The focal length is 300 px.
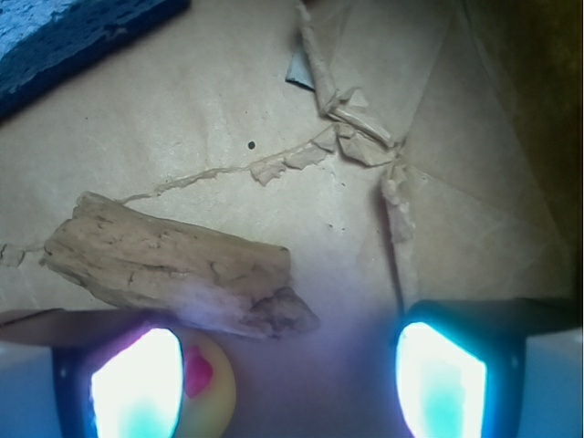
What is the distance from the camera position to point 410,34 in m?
0.085

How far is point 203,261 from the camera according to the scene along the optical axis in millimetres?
66

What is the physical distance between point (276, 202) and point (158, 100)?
4.2 cm

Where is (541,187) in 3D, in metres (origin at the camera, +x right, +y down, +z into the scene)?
(0.079, -0.011, 0.084)

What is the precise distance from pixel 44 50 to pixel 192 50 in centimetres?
3.6

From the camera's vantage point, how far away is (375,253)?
8.1cm

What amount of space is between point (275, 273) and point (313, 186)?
2.6 cm

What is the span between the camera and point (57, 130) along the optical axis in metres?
0.076

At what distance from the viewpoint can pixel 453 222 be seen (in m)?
0.083

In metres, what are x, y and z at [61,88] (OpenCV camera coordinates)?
(-0.059, -0.037, 0.077)

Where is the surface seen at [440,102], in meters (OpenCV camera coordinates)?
(0.047, -0.035, 0.084)

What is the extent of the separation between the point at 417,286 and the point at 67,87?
0.354 ft

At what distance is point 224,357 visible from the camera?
0.249ft

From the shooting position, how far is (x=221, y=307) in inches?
2.51

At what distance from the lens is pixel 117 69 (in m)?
0.078

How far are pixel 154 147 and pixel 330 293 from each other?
2.39 inches

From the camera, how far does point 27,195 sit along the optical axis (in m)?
0.074

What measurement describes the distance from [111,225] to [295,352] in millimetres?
54
